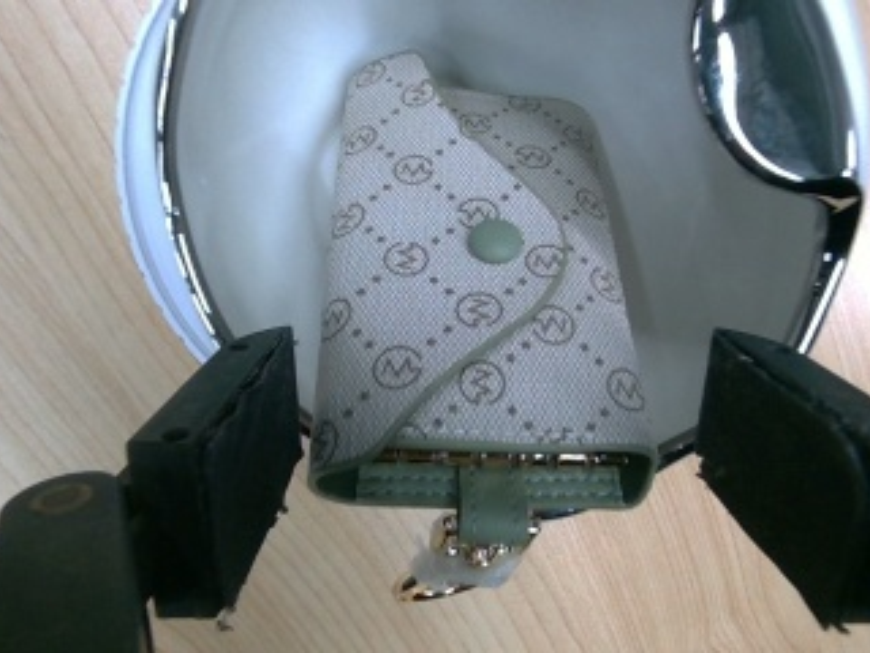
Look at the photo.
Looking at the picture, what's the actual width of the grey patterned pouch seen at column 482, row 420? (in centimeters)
4.9 cm

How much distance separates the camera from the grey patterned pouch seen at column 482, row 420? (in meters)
0.088 m

